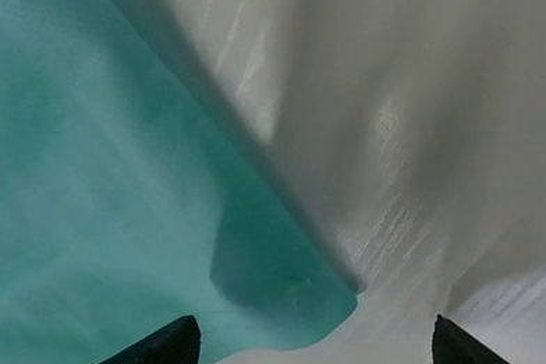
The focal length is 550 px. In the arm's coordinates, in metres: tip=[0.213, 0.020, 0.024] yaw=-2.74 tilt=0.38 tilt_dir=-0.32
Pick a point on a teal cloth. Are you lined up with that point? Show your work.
Teal cloth: at (67, 205)
Going straight down, the gripper lands at: (325, 307)
Gap right in the image: about -0.077 m
Gap up in the image: about 0.023 m
Image right, in the arm's axes = (cos(yaw), sin(yaw)) = (cos(-2.74), sin(-2.74)) = (-0.920, -0.391)
Image up, in the arm's axes = (-sin(yaw), cos(yaw)) = (0.391, -0.920)
Move = gap right * image right + gap up * image up = -0.077 * (-0.920, -0.391) + 0.023 * (0.391, -0.920) = (0.080, 0.009) m
Goal = tip + move = (0.213, 0.020) + (0.080, 0.009) = (0.293, 0.029) m
Length of the move = sqrt(0.080^2 + 0.009^2) = 0.081 m
Lined up (within 0.02 m)? 0.081 >= 0.02, so no
